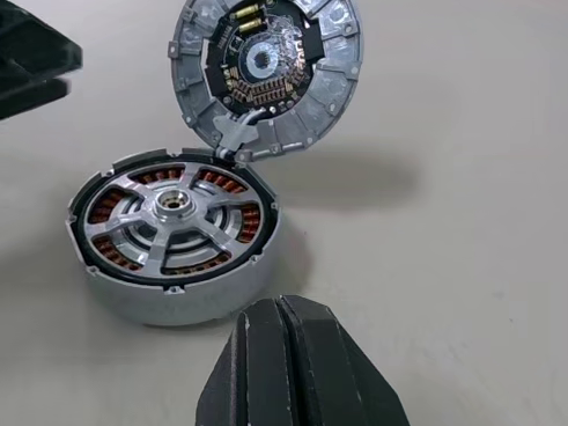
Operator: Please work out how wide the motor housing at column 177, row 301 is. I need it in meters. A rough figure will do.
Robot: 0.09 meters
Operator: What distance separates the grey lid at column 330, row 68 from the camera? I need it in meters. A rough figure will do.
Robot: 0.20 meters
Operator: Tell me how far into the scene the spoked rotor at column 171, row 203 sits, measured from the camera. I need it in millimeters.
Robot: 202 millimeters
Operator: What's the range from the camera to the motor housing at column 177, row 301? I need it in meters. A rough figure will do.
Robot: 0.18 meters
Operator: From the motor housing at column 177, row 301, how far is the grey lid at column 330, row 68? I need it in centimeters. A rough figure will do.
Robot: 12 centimeters
